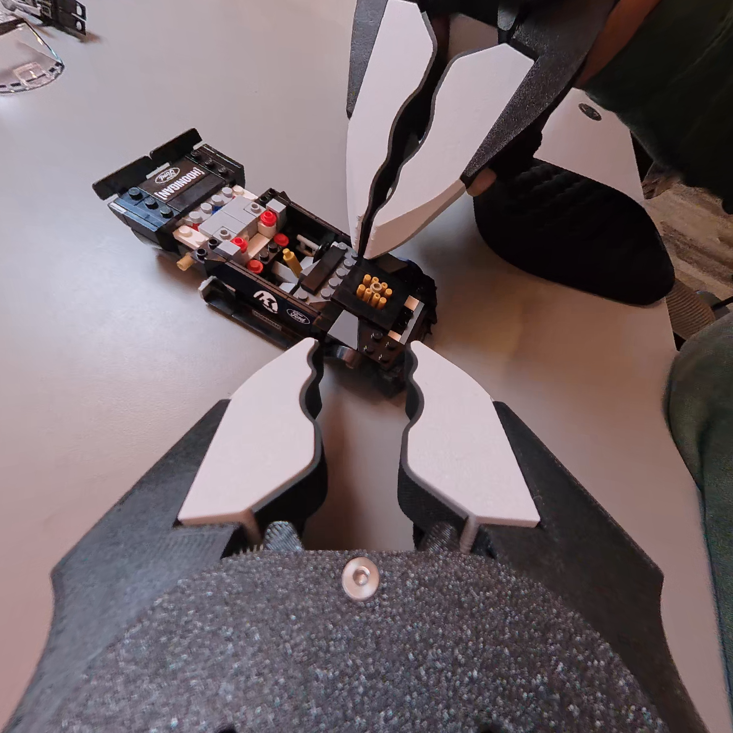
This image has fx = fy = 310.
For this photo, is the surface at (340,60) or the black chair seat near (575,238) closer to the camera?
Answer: the black chair seat near (575,238)
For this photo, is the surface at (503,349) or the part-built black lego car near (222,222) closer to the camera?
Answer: the part-built black lego car near (222,222)
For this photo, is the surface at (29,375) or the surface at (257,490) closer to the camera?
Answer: the surface at (257,490)
